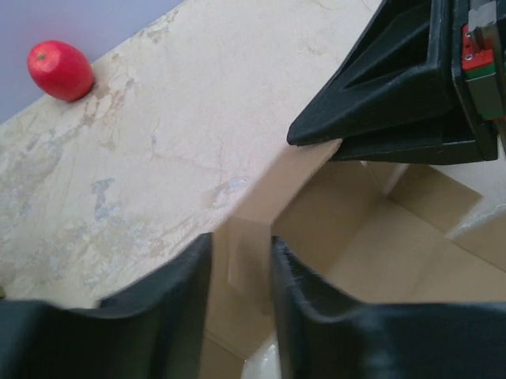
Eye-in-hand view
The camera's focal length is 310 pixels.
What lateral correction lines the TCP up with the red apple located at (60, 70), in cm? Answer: 25.6 left
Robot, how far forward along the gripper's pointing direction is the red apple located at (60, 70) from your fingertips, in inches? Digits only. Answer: 12.5
